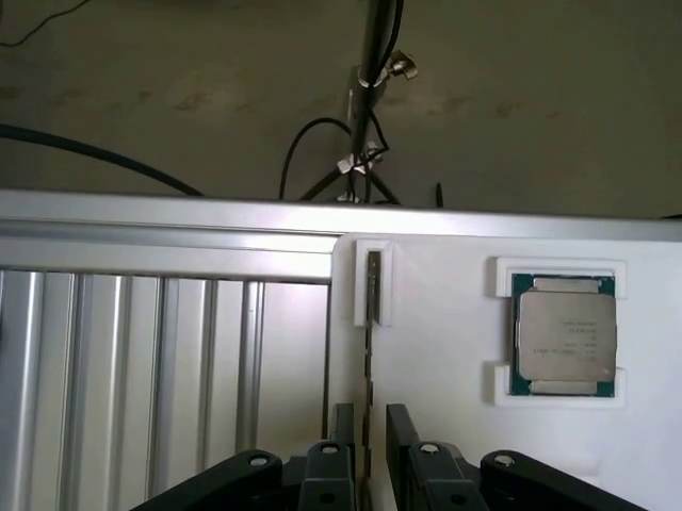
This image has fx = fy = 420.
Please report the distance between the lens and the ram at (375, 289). I'd say 171 mm.
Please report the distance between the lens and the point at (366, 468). I'd say 183 mm.
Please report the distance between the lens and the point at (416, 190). I'd say 1057 mm.
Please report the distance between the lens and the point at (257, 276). I'd say 197 mm.
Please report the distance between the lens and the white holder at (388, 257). I'd say 168 mm.
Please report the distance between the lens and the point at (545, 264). I'd say 184 mm.
